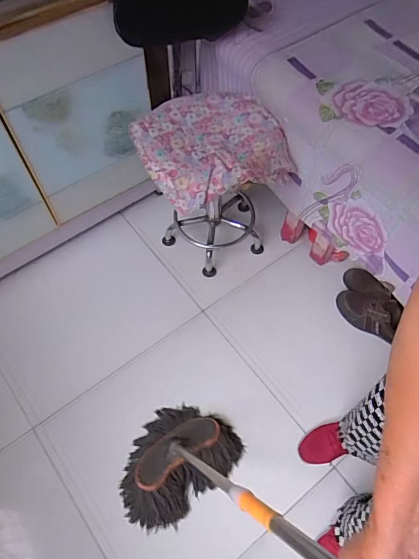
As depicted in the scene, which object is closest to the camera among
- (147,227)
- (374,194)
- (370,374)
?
(374,194)

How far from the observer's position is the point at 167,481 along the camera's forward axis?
1032mm

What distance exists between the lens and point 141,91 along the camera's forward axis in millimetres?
1157

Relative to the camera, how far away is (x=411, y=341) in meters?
0.33

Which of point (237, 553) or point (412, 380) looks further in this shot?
point (237, 553)

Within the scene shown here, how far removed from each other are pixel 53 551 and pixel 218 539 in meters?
1.66

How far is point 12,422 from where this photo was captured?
1.46 meters

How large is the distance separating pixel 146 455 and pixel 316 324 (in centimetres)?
68.5

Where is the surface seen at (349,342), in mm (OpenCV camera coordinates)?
(464, 211, 1313)

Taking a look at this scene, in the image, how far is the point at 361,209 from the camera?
1.05 meters

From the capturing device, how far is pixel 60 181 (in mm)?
1242

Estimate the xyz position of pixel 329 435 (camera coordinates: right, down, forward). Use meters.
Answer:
(0.333, 0.435, 1.093)

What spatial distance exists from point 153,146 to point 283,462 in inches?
36.35

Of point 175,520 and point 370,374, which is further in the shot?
point 370,374

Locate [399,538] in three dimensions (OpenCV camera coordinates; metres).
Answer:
(0.169, 0.229, 0.341)

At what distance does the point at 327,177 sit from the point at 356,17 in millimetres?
475

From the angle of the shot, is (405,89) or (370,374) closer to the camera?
(405,89)

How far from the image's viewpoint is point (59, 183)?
124.5 cm

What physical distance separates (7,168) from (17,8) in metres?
0.39

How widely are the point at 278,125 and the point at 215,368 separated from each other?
0.74 metres

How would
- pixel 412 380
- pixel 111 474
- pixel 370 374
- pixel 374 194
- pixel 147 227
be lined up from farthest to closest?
1. pixel 147 227
2. pixel 370 374
3. pixel 111 474
4. pixel 374 194
5. pixel 412 380

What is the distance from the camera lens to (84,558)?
208.0cm

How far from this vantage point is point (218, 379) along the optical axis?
1.26 meters
